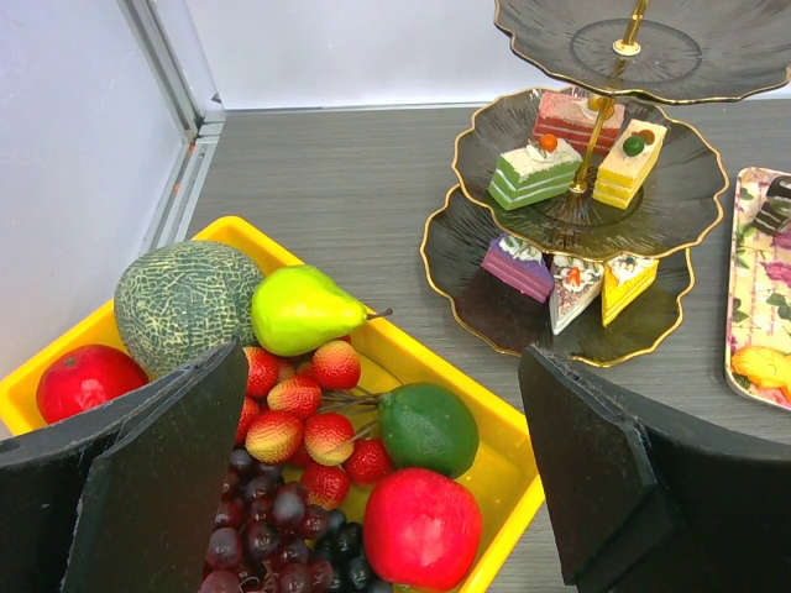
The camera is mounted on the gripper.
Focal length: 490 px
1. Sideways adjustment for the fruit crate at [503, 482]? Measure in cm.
9 centimeters to the right.
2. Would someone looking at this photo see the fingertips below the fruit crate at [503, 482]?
No.
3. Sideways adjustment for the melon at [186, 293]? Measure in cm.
15 centimeters to the left.
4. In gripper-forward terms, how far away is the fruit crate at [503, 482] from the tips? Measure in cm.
~5 centimeters.
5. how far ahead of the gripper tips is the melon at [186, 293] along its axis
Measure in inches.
~6 inches.
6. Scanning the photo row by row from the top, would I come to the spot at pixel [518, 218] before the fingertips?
Yes.
